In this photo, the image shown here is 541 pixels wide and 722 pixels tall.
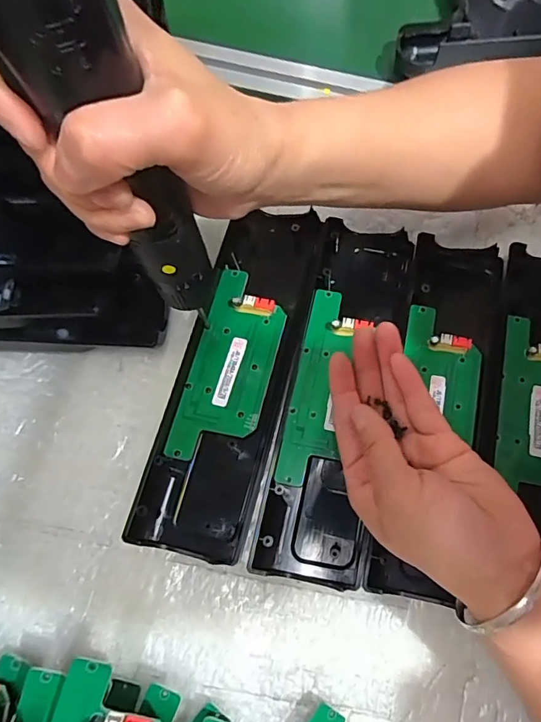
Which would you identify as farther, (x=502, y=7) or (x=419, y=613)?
(x=502, y=7)

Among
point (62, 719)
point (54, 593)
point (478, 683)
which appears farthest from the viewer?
point (54, 593)

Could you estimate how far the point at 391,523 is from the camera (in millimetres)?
202

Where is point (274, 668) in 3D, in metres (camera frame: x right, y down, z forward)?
(0.004, 0.185, 0.260)

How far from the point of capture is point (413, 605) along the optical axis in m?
0.26

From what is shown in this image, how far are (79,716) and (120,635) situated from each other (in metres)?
0.06

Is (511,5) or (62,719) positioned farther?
(511,5)

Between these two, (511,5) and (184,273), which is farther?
(511,5)

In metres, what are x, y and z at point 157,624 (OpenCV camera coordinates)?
(-0.065, 0.161, 0.277)

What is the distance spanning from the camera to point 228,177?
7.60 inches

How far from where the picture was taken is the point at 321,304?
0.33 metres

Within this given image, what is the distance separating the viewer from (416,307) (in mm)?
322

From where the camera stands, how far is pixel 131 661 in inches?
10.72

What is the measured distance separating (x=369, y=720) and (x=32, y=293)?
319mm

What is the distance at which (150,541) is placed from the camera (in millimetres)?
284

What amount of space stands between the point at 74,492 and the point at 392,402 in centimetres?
21.3

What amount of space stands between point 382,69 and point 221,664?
48.7cm

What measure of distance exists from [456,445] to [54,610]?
25.8cm

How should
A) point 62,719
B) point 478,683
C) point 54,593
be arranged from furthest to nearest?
point 54,593 > point 478,683 > point 62,719

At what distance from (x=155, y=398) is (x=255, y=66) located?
1.014 ft

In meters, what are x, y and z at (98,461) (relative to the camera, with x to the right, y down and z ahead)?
(-0.109, 0.069, 0.318)

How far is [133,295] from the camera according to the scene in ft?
1.04

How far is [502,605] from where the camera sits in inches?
7.09
